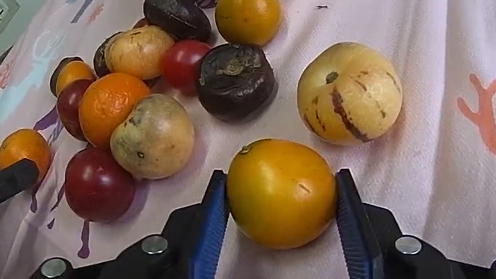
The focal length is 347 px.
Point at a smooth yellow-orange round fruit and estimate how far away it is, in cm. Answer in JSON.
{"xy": [280, 191], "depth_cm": 10.3}
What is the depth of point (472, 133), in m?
0.116
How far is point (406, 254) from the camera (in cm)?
7.1
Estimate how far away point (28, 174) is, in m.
0.184
